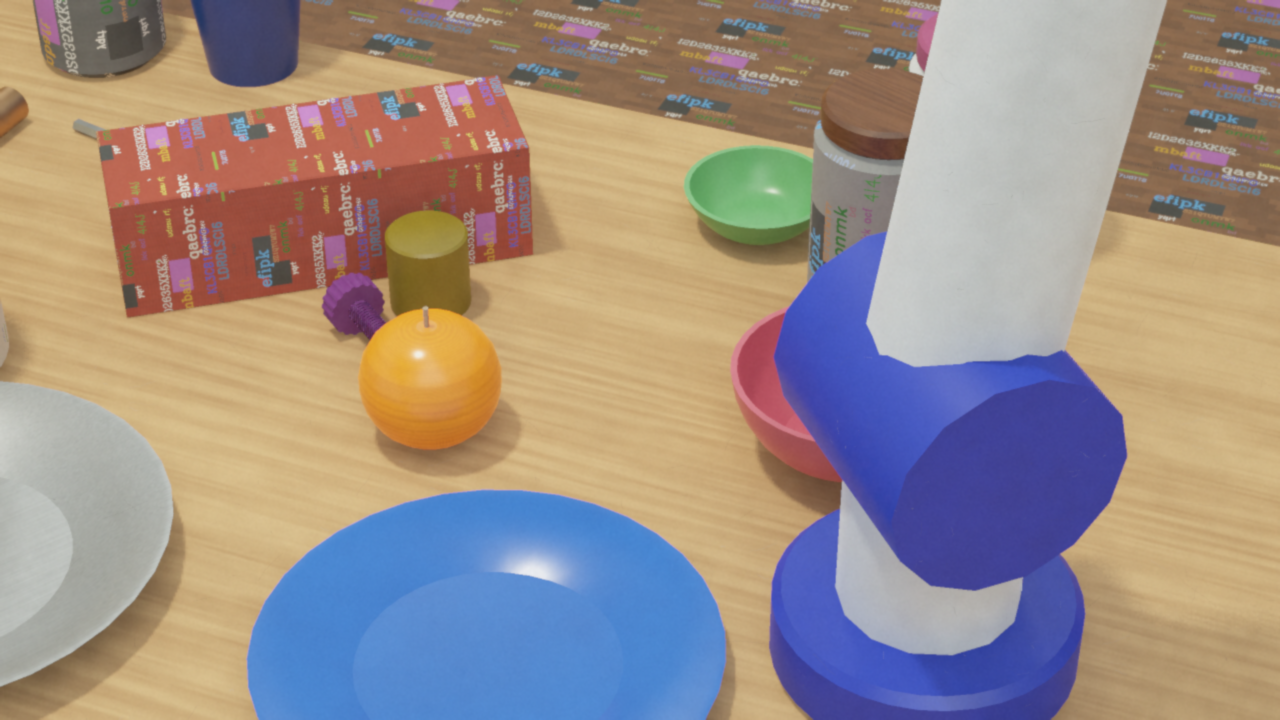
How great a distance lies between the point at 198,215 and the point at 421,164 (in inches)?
4.37

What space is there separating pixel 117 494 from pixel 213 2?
1.204ft

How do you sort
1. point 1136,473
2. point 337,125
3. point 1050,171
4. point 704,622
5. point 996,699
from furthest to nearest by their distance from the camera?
point 337,125
point 1136,473
point 704,622
point 996,699
point 1050,171

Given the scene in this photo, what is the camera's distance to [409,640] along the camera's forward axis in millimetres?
1016

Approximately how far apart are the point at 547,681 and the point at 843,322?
0.201 meters

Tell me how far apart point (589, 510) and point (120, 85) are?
18.54 inches

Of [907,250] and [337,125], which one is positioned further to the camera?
[337,125]

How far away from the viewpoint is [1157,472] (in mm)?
1108

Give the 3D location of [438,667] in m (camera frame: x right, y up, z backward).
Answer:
(-0.083, -0.127, -1.003)

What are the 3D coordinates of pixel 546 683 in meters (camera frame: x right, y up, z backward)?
(-0.038, -0.133, -0.996)

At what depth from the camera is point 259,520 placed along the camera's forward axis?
1083 mm

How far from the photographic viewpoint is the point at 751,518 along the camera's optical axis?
108.3 centimetres

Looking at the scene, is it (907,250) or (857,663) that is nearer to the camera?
(907,250)

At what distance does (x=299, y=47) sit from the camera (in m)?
1.412

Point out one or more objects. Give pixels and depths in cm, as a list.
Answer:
- bowl [752, 193]: 128.1 cm
- cylinder [428, 263]: 117.3 cm

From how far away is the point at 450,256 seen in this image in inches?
46.27

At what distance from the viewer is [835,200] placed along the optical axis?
1.140m

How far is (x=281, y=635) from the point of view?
1.006m
